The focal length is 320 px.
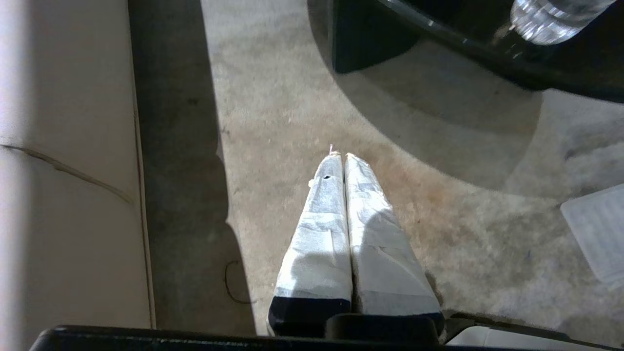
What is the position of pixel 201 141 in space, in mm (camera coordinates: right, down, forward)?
(-255, -93, 723)

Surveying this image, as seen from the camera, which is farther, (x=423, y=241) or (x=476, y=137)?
(x=476, y=137)

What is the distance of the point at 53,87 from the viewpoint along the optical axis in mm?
327

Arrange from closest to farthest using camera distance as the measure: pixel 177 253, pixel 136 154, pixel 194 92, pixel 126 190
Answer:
pixel 126 190, pixel 136 154, pixel 177 253, pixel 194 92

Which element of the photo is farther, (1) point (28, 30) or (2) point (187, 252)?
(2) point (187, 252)

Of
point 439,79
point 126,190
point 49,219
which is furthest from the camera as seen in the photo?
point 439,79

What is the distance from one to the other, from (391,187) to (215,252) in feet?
1.347

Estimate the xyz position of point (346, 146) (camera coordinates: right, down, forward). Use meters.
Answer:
(0.080, -0.082, 0.743)

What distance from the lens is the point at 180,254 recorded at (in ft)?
2.125

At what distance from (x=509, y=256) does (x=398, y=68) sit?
0.526 meters

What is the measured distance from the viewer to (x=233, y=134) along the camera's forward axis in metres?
0.734

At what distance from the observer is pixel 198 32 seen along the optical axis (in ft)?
2.646

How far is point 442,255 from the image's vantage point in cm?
69.2

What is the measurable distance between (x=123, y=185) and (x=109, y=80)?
0.165 metres

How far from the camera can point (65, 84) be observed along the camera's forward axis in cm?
35.0

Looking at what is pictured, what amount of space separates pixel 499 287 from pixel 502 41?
56.5 cm

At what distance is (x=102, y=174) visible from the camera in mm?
397

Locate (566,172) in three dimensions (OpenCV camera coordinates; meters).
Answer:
(0.627, -0.024, 0.774)

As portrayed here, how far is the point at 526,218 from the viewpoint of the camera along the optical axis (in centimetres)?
73.1

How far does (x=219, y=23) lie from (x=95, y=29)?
1.376ft

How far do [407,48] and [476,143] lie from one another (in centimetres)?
29.8

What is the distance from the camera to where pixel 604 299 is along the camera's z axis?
0.691m

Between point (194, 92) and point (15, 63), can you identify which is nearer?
point (15, 63)
